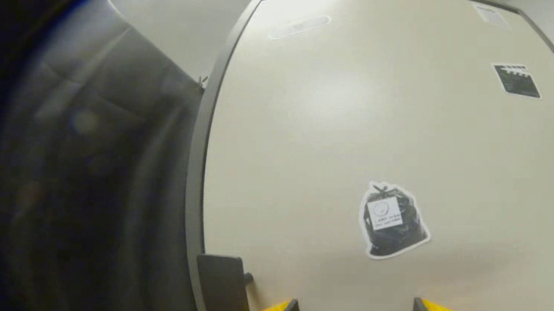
<question>Which is farther out, the point at (455, 180) or the point at (284, 118)?</question>
<answer>the point at (284, 118)</answer>
<question>How far into the scene is the point at (415, 71), counting from the camera?</question>
<answer>180 mm</answer>
<question>I'm wondering how far the point at (483, 296) is from the point at (240, 235).</question>
<answer>187 mm</answer>
